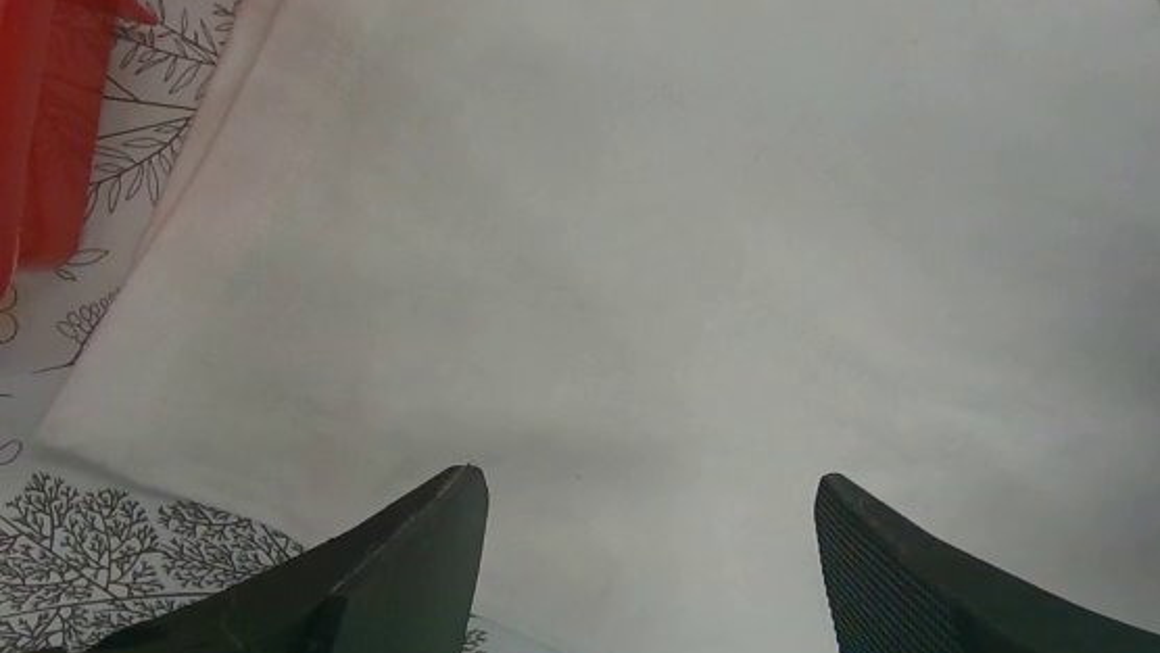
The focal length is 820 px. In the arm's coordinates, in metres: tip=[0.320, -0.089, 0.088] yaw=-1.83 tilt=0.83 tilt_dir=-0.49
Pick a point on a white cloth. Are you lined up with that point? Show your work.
White cloth: at (664, 205)
Going straight down, the gripper lands at: (582, 438)
Offset right in the picture ~ 0.022 m
Offset up in the picture ~ 0.062 m
Picture right, in the arm's axes = (cos(yaw), sin(yaw)) = (cos(-1.83), sin(-1.83)) = (-0.256, -0.967)
Picture up, in the arm's axes = (-sin(yaw), cos(yaw)) = (0.967, -0.256)
Move = offset right * picture right + offset up * picture up = 0.022 * (-0.256, -0.967) + 0.062 * (0.967, -0.256) = (0.054, -0.037) m
Target = tip + move = (0.320, -0.089) + (0.054, -0.037) = (0.374, -0.126) m
Distance to move = sqrt(0.054**2 + (-0.037)**2) = 0.065 m
Lined up (within 0.02 m)? 0.065 >= 0.02, so no
